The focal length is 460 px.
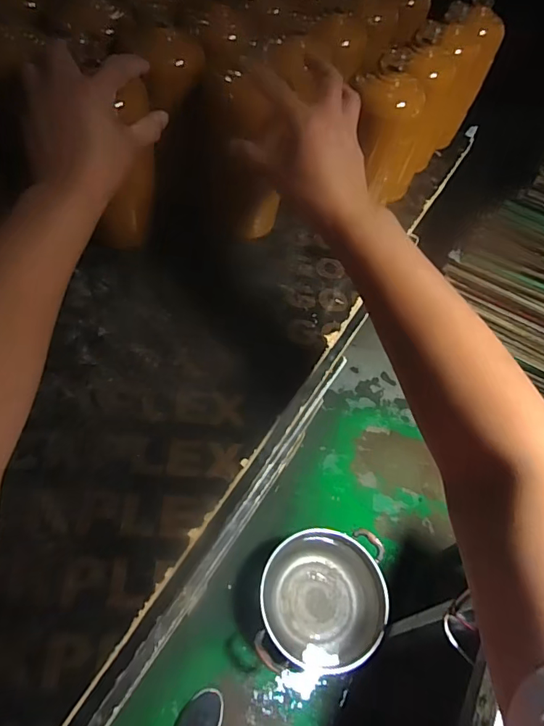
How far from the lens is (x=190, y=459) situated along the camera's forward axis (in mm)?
385

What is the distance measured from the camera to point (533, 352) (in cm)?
159.9

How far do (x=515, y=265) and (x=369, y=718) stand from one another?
1314mm

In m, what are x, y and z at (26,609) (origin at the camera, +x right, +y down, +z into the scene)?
(-0.164, 0.164, 0.308)

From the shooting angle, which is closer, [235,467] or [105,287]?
[235,467]

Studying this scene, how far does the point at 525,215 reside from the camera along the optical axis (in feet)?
4.38

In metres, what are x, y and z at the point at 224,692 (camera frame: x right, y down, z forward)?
(-0.121, 0.845, 1.186)

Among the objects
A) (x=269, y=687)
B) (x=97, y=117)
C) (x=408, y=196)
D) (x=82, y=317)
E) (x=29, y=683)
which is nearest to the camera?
(x=29, y=683)

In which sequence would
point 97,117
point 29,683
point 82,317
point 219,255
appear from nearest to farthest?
point 29,683, point 97,117, point 82,317, point 219,255

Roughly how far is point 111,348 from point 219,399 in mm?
114

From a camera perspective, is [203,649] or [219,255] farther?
[203,649]

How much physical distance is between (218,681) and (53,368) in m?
1.13

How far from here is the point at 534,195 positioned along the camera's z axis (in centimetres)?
127.8

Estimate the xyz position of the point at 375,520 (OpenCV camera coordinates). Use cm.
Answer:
(32.9, 50.2, 147.2)

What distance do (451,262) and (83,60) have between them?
1.35 meters

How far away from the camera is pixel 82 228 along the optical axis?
0.34 m

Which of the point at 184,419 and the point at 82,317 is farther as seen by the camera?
the point at 82,317

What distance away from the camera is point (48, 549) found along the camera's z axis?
33.1 cm

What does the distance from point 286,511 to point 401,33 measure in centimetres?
123.3

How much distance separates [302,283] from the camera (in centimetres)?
50.9

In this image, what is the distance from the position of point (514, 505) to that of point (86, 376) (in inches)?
13.66

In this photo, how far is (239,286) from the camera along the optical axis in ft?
1.63

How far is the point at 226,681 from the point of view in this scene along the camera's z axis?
119.9 centimetres
